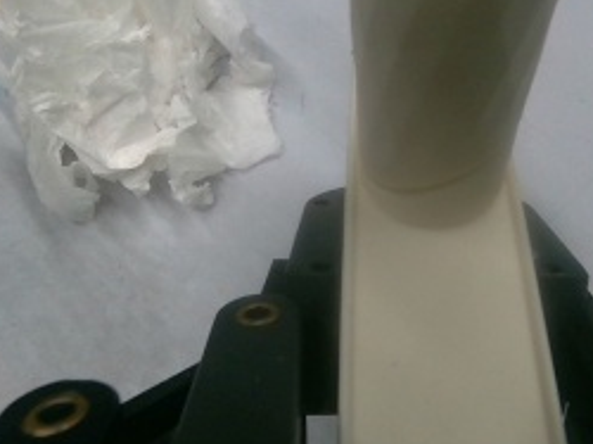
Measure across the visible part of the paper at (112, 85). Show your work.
True size ≈ 8.6 cm
Edge pixels: (18, 120), (252, 35)
Size in pixels = √((252 − 18)² + (120 − 35)²) = 249 px
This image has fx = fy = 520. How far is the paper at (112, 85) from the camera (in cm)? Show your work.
Distance = focal length × true size ÷ size in pixels = 520 × 8.6 ÷ 249 = 18.0 cm
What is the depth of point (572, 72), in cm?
23.6
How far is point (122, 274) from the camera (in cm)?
16.9
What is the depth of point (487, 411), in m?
0.07
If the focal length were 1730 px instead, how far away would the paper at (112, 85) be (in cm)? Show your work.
Distance = focal length × true size ÷ size in pixels = 1730 × 8.6 ÷ 249 = 59.8 cm
